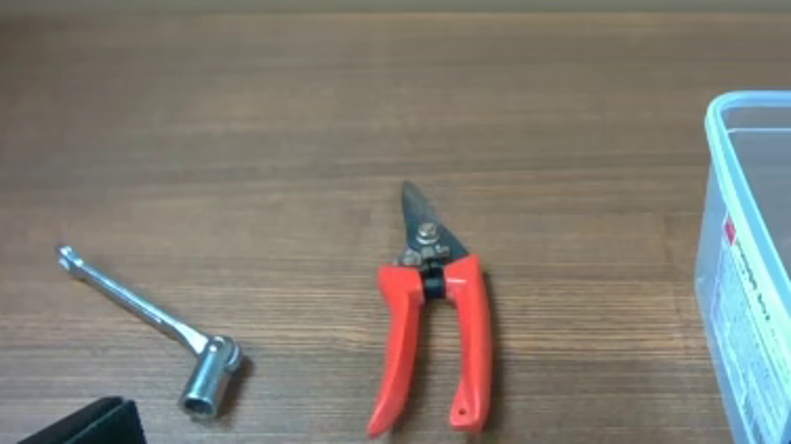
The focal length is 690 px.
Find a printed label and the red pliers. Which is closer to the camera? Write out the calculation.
Printed label: pixel (758, 365), depth ≈ 21.3 cm
Red pliers: pixel (436, 272), depth ≈ 33.8 cm
Comparison: 21.3 < 33.8
Closer to the camera: printed label
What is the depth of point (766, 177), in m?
0.298
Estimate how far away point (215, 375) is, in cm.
29.0
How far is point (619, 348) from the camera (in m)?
0.309
